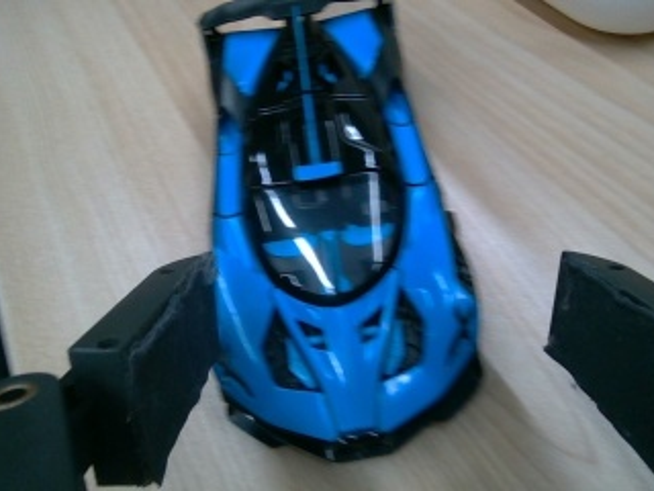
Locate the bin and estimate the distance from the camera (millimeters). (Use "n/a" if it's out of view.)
n/a
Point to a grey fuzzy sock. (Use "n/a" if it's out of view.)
n/a
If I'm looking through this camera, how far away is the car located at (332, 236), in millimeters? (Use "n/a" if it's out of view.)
117
